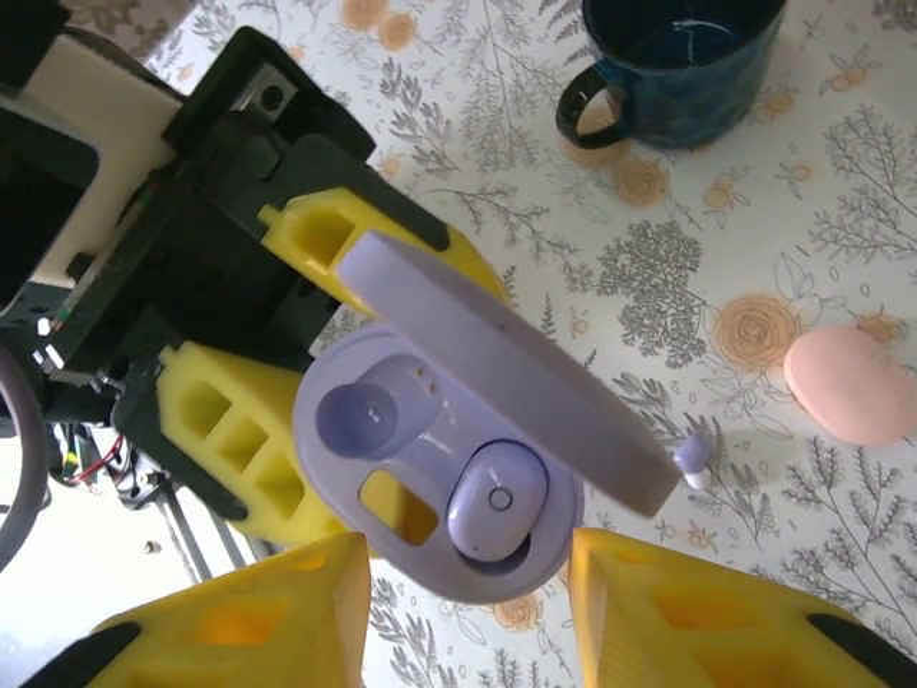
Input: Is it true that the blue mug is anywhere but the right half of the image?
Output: No
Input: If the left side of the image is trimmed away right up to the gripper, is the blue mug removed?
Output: No
